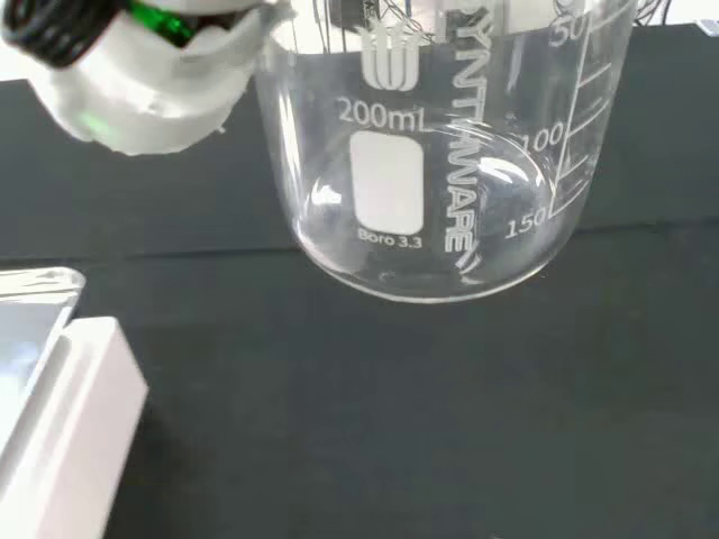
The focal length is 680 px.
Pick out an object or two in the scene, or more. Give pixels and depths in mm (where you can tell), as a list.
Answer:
- beaker (433, 146)
- balance (51, 414): 268 mm

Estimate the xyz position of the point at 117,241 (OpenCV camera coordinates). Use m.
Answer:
(-0.160, -0.019, 0.450)

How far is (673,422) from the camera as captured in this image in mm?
306

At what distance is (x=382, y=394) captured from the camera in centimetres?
33.0

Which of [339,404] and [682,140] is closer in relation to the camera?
[339,404]

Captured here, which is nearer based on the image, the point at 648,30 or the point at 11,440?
the point at 11,440

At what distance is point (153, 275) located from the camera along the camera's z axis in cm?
41.8

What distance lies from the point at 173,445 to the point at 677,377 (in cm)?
23.7

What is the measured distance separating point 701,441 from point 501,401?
8.5 centimetres

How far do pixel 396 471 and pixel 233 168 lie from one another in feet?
0.977

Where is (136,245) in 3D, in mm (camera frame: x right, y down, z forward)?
(-146, -16, 445)

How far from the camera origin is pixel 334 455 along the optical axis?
30.5cm

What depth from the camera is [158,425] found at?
1.069 feet

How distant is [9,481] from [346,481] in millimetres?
129

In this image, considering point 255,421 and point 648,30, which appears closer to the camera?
point 255,421

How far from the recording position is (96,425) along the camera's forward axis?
28.5cm

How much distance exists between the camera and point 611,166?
483 millimetres

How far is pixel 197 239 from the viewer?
0.446 m
